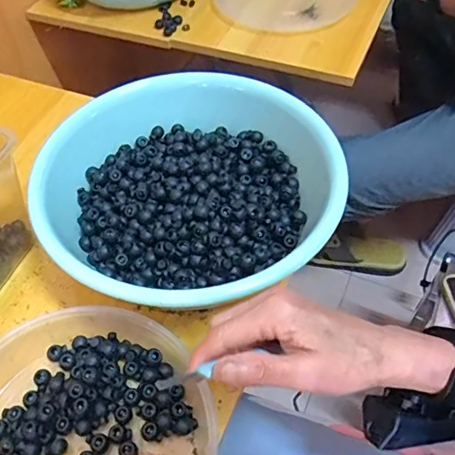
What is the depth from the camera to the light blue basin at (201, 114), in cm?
52.1
